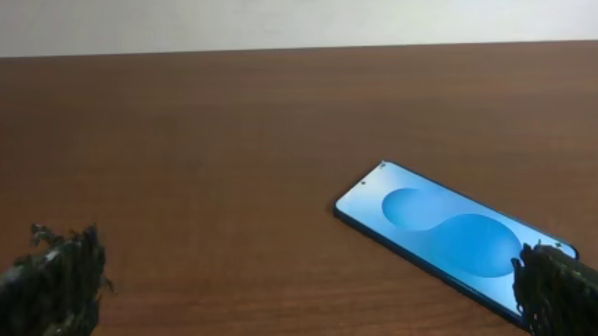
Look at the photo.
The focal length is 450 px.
Find the depth of the phone seen at <458, 238>. Tell me briefly.
Maybe 31 cm.

Estimate how far the phone seen at <458, 238> sits to the left or right of the gripper tips. Tell me briefly.
10 cm right, more or less.

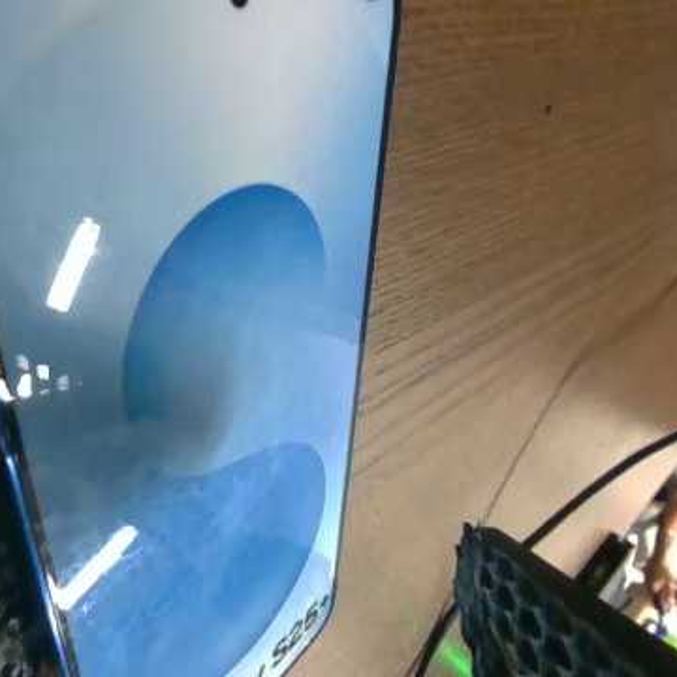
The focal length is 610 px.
Find the depth of the phone seen at <140, 138>. Tell me briefly.
Maybe 7 cm.

